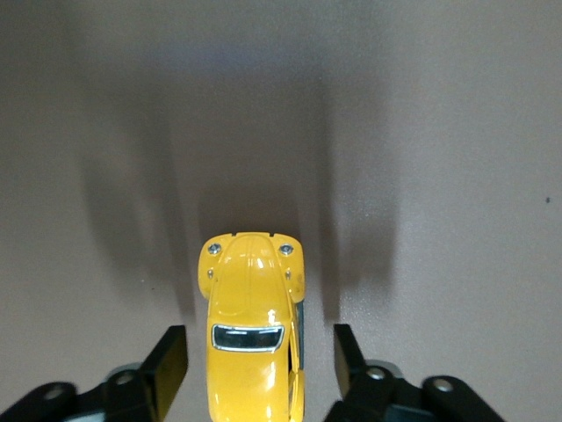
<question>In this image, is the yellow beetle car near (250, 272) less than 3 centimetres from the tips of the fingers? Write 1 for yes and 0 for no.</question>
<answer>0</answer>
